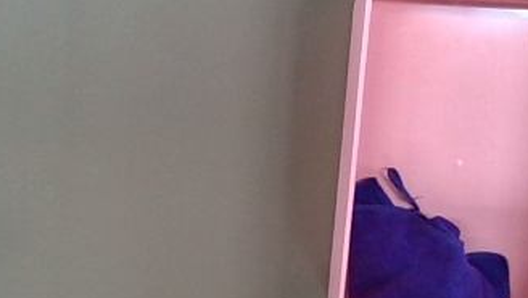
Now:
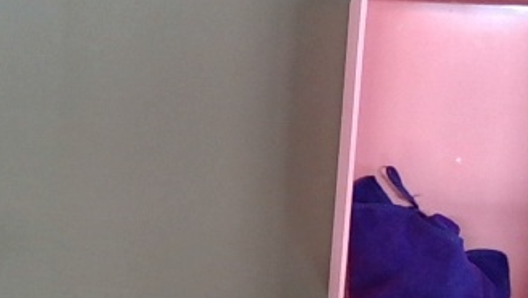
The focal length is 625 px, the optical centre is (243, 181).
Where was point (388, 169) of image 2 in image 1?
[390, 171]
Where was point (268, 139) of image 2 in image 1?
[270, 139]
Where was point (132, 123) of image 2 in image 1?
[135, 121]
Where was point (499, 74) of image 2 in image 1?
[502, 78]
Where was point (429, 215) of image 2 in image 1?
[429, 217]
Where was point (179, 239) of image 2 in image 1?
[180, 238]
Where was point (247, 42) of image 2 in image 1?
[250, 42]
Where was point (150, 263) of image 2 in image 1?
[150, 262]
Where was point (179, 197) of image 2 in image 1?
[180, 196]
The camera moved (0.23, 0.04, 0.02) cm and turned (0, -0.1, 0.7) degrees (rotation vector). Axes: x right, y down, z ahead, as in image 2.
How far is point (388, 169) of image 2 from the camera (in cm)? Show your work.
Match in image 1: (390, 171)
Lens distortion: small
With the camera's turn undone = (390, 171) rotated by (0, 0.1, -0.7) degrees = (391, 169)
Parallax in x = 391 - 388 = 3 px, too small to triangulate
Estimated depth ~ 58.9 cm
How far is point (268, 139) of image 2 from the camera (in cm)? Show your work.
Match in image 1: (270, 139)
Lens distortion: small
With the camera's turn undone = (270, 139) rotated by (0, 0.1, -0.7) degrees = (271, 139)
Parallax in x = 271 - 268 = 3 px, too small to triangulate
Estimated depth ~ 58.1 cm
